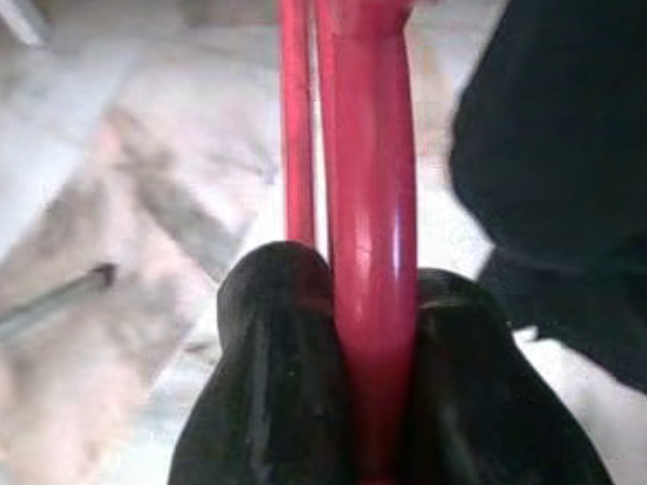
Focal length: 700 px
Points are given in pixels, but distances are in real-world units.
Distance of the spot at pixel <93, 153> relative to the spot at pixel <203, 281>? A rough figure will do.
Approximately 27 cm.

distance from camera to the spot at pixel <160, 186>? A rough figure will do.
Approximately 96 cm.

Give me the range from the camera to the spot at pixel <460, 374>. A rough figure will do.
Approximately 7 cm.

which is nearer, the spot at pixel <181, 43> or the spot at pixel <246, 296>
The spot at pixel <246, 296>.

Has the spot at pixel <148, 157> got more than 40 cm of space between it and the camera? Yes or no?
Yes.

Are the camera and the spot at pixel <93, 153> more than 42 cm apart? Yes or no?
Yes.

